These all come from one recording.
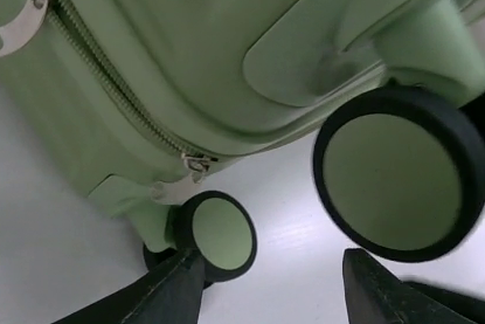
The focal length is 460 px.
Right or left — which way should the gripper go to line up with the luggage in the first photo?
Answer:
left
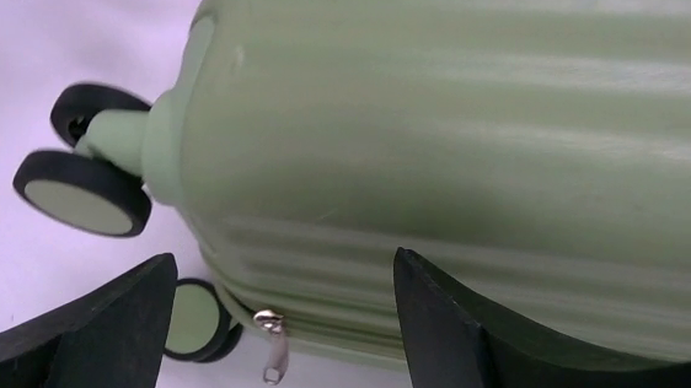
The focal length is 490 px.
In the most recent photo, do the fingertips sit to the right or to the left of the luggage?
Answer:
left
